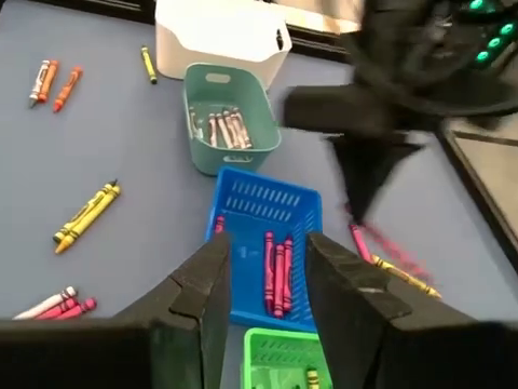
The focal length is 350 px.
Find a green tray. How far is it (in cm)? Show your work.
Position in the image: (220, 86)
Edge pixels: (187, 121), (270, 111)
Apparent span = √((270 - 187)² + (121 - 111)²) = 84 px
Real span ≈ 10.9 cm
Distance from the camera = focal length × real span / apparent span = 350 × 10.9 / 84 = 45.4 cm
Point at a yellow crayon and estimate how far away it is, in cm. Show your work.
Position in the image: (81, 226)
Edge pixels: (55, 253), (119, 187)
Apparent span = √((119 - 55)² + (253 - 187)²) = 92 px
Real span ≈ 9.1 cm
Distance from the camera = focal length × real span / apparent span = 350 × 9.1 / 92 = 34.6 cm
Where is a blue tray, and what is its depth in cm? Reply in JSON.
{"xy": [263, 204], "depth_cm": 38.9}
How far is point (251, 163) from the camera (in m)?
0.41
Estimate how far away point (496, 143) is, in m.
2.39
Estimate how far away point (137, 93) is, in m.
0.48
